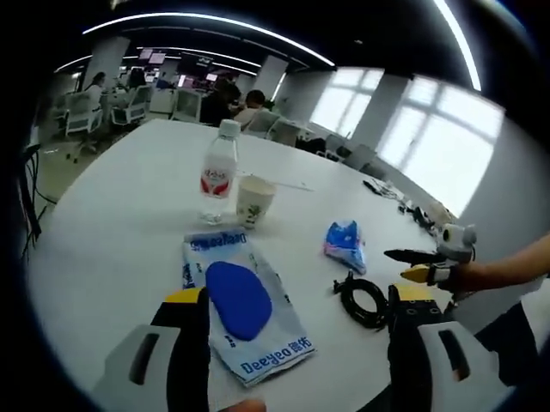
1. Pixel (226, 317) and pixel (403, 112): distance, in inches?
Estimated: 126.5 inches.
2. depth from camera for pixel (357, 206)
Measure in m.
Estimated at 0.701 meters.
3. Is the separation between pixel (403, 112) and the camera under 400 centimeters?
yes
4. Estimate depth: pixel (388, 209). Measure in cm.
Roughly 88.5 centimeters.
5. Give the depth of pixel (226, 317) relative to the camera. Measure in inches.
Pixel (226, 317) sits about 6.8 inches away.
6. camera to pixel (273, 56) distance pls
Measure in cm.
Maybe 407.6 centimeters.
